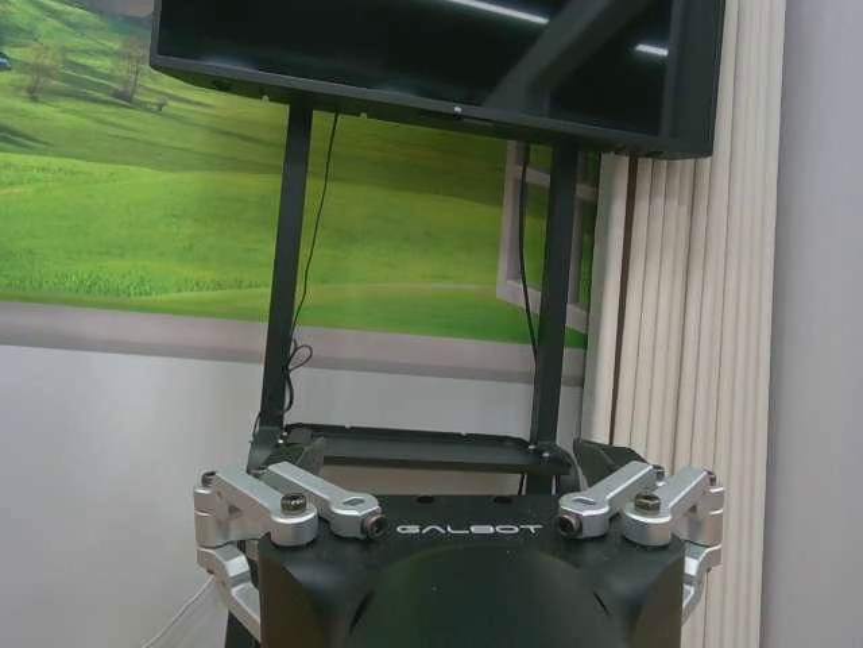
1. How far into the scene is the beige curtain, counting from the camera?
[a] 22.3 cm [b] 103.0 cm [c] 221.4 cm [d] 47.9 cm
[b] 103.0 cm
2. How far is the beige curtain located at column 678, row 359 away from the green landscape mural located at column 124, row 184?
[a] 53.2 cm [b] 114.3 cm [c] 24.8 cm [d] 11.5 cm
[b] 114.3 cm
